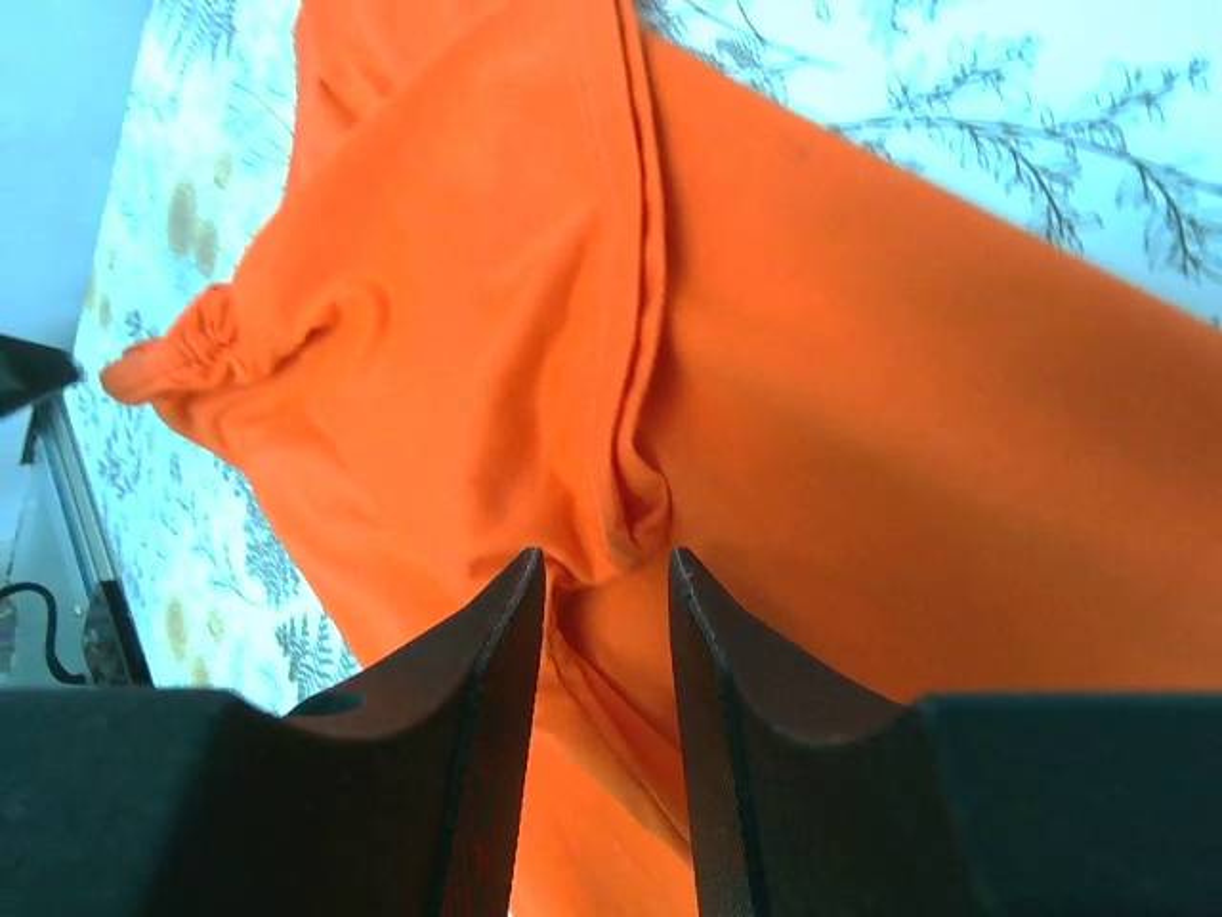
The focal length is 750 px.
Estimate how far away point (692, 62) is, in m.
0.169
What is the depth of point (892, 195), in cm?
14.0
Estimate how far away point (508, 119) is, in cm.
19.9
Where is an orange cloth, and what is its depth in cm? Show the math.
Location: (569, 300)
Endpoints: (533, 752), (868, 156)
Apparent span = sqrt((868 - 533)**2 + (752 - 156)**2) = 684 px
Actual span ~ 16.0 cm
Distance from the camera = focal length * actual span / apparent span = 750 * 16.0 / 684 = 17.5 cm
